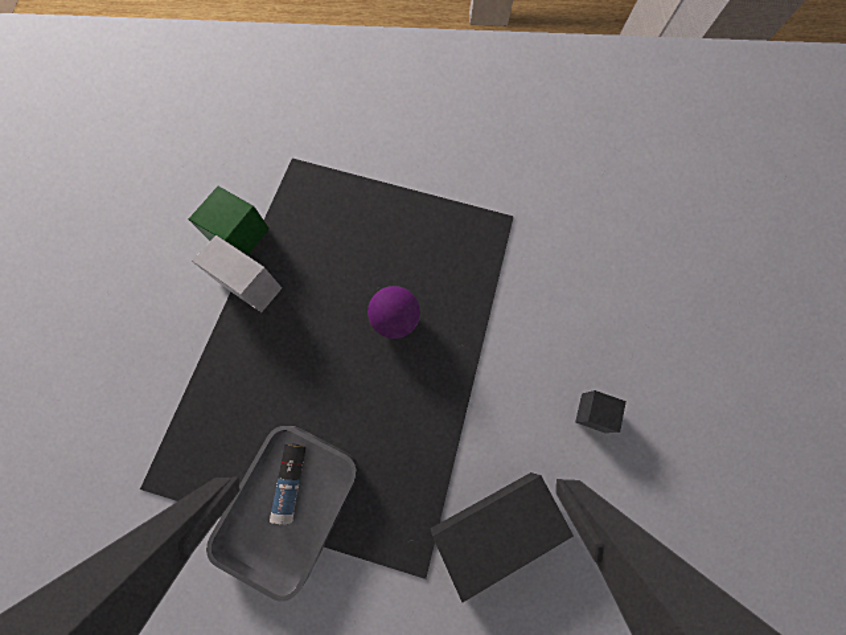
How far away along the pointing direction is the box at [237, 273] from the gripper fingertips?
Answer:
roughly 28.7 cm
How far away along the pointing direction is the ball from the gripper fingertips?
Answer:
roughly 27.6 cm
How far away along the pointing direction is the block at [230, 220] from the gripper fingertips?
Answer:
roughly 32.3 cm
How far away along the pointing direction is the block at [600, 412] from the gripper fingertips?
Answer:
roughly 26.0 cm
